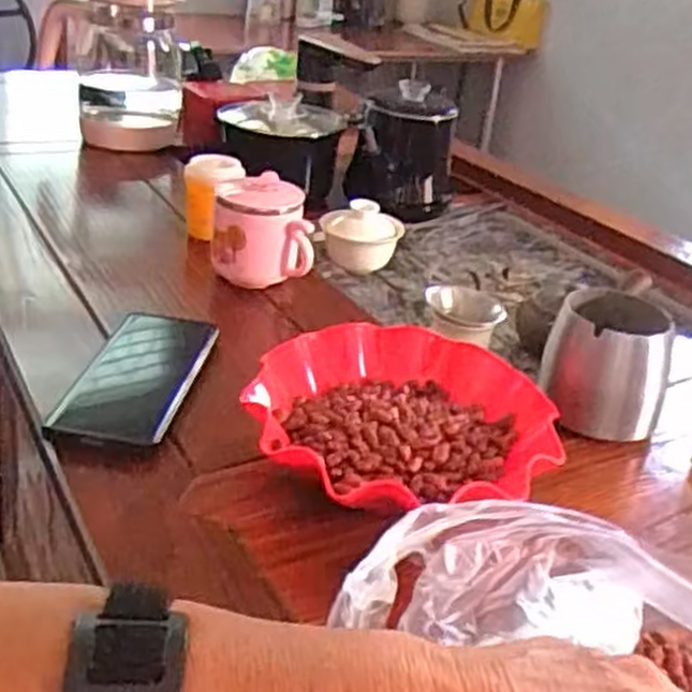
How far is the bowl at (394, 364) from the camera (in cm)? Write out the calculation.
Edges: (245, 411), (557, 413)
Actual size ≈ 20.1 cm
Size in pixels = √((557 − 245)² + (413 − 411)²) = 312 px
Focal length ≈ 840 px
Depth = focal length × actual size / size in pixels = 840 × 20.1 / 312 = 54.1 cm
